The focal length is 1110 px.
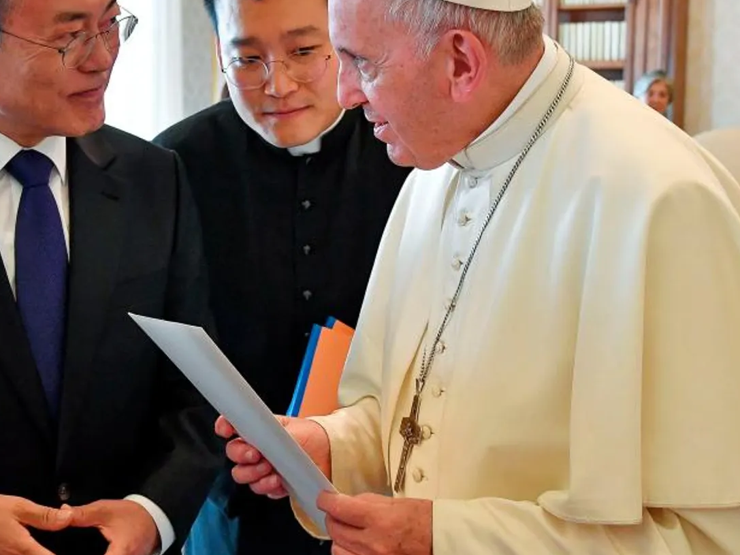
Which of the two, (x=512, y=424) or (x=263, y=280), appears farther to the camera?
(x=263, y=280)

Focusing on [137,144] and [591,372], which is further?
[137,144]

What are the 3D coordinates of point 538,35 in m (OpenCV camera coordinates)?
(0.21, -0.30, 1.43)

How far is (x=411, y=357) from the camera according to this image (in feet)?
5.13

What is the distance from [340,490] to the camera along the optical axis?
1.58 metres

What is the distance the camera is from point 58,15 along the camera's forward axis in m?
1.56

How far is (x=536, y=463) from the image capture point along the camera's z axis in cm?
137

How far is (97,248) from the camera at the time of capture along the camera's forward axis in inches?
62.3

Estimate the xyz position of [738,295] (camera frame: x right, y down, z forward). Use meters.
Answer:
(0.41, 0.02, 1.31)

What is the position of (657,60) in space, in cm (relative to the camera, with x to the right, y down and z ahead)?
(224, -170, 899)

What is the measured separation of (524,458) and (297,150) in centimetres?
91

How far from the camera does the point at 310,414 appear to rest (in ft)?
5.70

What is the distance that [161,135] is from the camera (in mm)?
2249

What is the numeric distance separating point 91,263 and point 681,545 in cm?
86

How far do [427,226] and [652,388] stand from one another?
48 cm

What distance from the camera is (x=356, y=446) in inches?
63.3

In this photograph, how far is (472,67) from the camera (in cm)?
137

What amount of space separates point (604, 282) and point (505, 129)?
25 centimetres

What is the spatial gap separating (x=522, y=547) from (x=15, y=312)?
2.41 feet

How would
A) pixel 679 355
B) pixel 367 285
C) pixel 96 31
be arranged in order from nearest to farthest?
pixel 679 355 → pixel 96 31 → pixel 367 285

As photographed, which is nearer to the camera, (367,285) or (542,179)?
(542,179)

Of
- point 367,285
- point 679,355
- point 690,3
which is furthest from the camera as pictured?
point 690,3

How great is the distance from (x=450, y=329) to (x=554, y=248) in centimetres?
21
